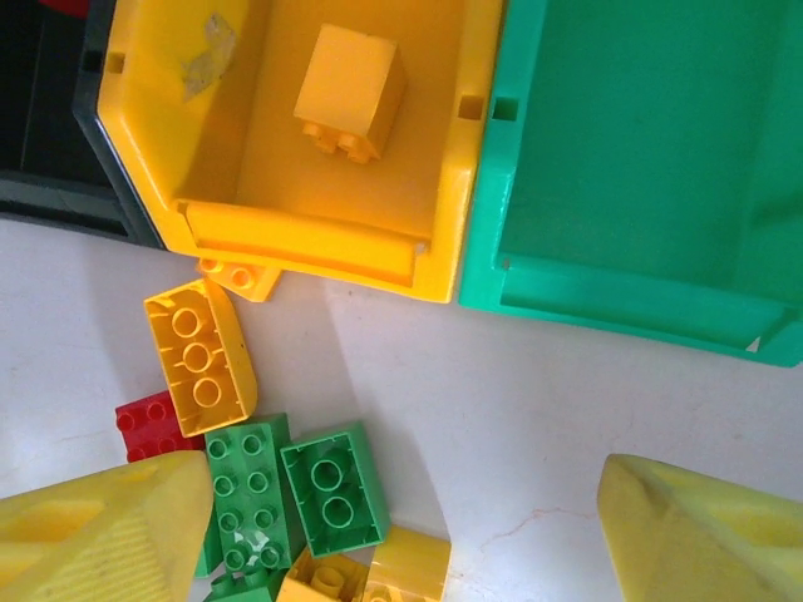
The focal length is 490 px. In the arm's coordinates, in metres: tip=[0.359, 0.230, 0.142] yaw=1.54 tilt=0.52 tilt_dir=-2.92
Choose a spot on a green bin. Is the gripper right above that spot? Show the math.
Green bin: pixel (627, 151)
Where the gripper would land: (444, 386)
Error right in the image ≈ 0.077 m
Error up in the image ≈ 0.100 m
Image right, in the arm's axes = (cos(yaw), sin(yaw)) = (cos(1.54), sin(1.54)) = (0.031, 1.000)
Image up, in the arm's axes = (-sin(yaw), cos(yaw)) = (-1.000, 0.031)
Move = error right · image right + error up · image up = 0.077 · (0.031, 1.000) + 0.100 · (-1.000, 0.031) = (-0.098, 0.080) m
Target = tip + move = (0.359, 0.230) + (-0.098, 0.080) = (0.261, 0.310) m
Length of the move = √((-0.098)² + 0.080²) = 0.127 m
Lined up (within 0.02 m)? 0.127 ≥ 0.02, so no
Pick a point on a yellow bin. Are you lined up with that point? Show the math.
Yellow bin: pixel (250, 151)
Where the gripper would land: (444, 386)
Error right in the image ≈ -0.090 m
Error up in the image ≈ 0.106 m
Image right, in the arm's axes = (cos(yaw), sin(yaw)) = (cos(1.54), sin(1.54)) = (0.031, 1.000)
Image up, in the arm's axes = (-sin(yaw), cos(yaw)) = (-1.000, 0.031)
Move = error right · image right + error up · image up = -0.090 · (0.031, 1.000) + 0.106 · (-1.000, 0.031) = (-0.109, -0.087) m
Target = tip + move = (0.359, 0.230) + (-0.109, -0.087) = (0.250, 0.143) m
Length of the move = √((-0.109)² + (-0.087)²) = 0.139 m
Lined up (within 0.02 m)? 0.139 ≥ 0.02, so no
